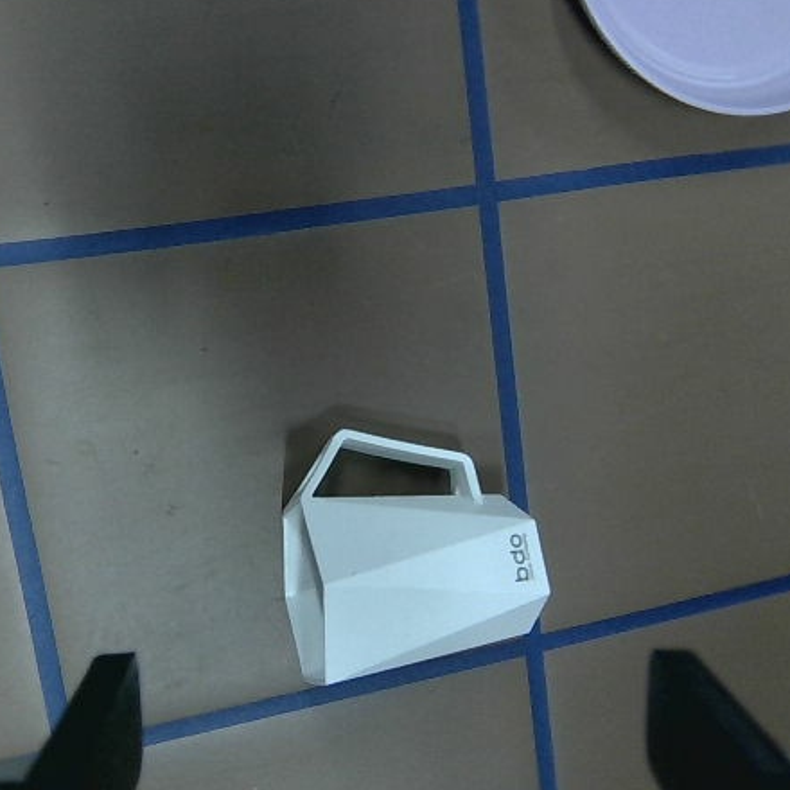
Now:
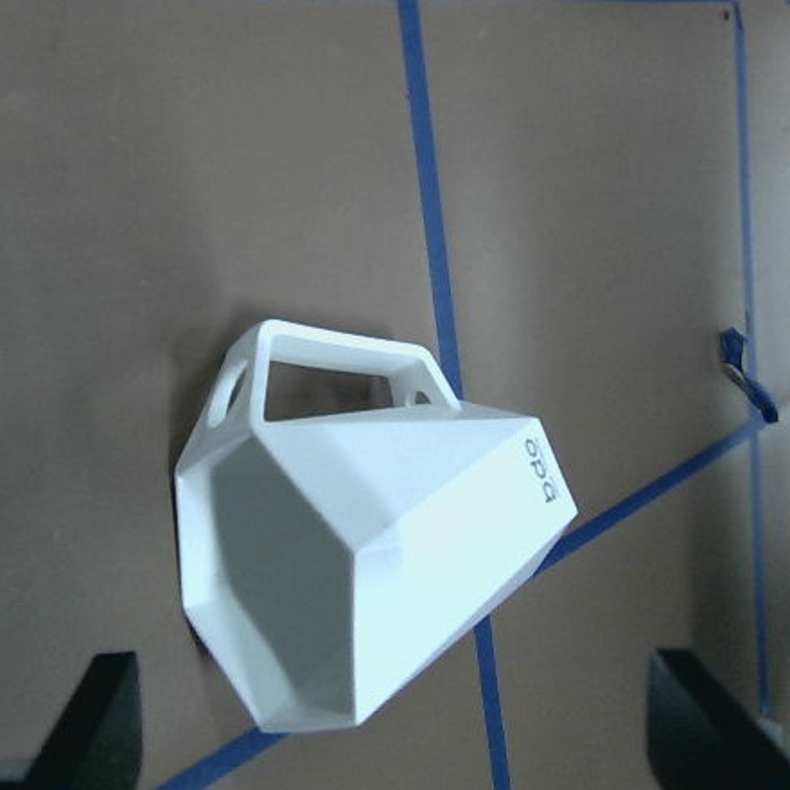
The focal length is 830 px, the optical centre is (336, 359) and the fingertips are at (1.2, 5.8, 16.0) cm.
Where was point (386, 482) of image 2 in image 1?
[371, 546]
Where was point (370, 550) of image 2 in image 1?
[338, 585]
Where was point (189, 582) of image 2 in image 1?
[287, 582]
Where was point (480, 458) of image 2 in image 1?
[459, 542]
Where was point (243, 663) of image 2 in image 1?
[301, 640]
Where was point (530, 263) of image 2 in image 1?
[604, 391]
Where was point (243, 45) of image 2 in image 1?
[348, 251]
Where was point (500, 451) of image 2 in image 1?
[482, 539]
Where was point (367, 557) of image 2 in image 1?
[334, 589]
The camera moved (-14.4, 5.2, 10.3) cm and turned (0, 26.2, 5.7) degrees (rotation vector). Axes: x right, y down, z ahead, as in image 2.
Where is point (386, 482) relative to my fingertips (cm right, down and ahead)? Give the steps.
Match in image 1: (371, 546)
Lens distortion: small
Corrected for the turn = (371, 546) rotated by (0, -26.2, -5.7) degrees = (-8, 578)
Parallax in x = -8 - 386 = -394 px
Pixels from centre = -8 - 336 = -344 px
Depth = (focal length × move right - pixels from centre × move ahead) / parallax = (830 × (-14.4) - (-344) × 10.3) / (-394) = (-11952 - (-3543.2)) / (-394) = -8408.8 / (-394) = 21.3 cm
Right of the camera = (x - centre x) × depth / focal length = (386 - 336) × 21.3 / 830 = 1.3 cm
Down from the camera = (y - centre y) × depth / focal length = (482 - 359) × 21.3 / 830 = 3.2 cm
From the fingertips = (right, down, depth) - fingertips = (1.3, 3.2, 21.3) - (1.2, 5.8, 16.0) = (0.1, -2.6, 5.3) cm
Is that point where the fingertips would close? no
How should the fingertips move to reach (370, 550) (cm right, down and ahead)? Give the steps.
Match in image 1: (338, 585)
Lens distortion: small
Corrected for the turn = (338, 585) rotated by (0, -26.2, -5.7) degrees = (-43, 628)
Parallax in x = -43 - 370 = -413 px
Pixels from centre = -43 - 336 = -379 px
Depth = (focal length × move right - pixels from centre × move ahead) / parallax = (830 × (-14.4) - (-379) × 10.3) / (-413) = (-11952 - (-3903.7)) / (-413) = -8048.3 / (-413) = 19.5 cm
Right of the camera = (x - centre x) × depth / focal length = (370 - 336) × 19.5 / 830 = 0.8 cm
Down from the camera = (y - centre y) × depth / focal length = (550 - 359) × 19.5 / 830 = 4.5 cm
From the fingertips = (right, down, depth) - fingertips = (0.8, 4.5, 19.5) - (1.2, 5.8, 16.0) = (-0.4, -1.3, 3.5) cm
Is that point where the fingertips would close? no
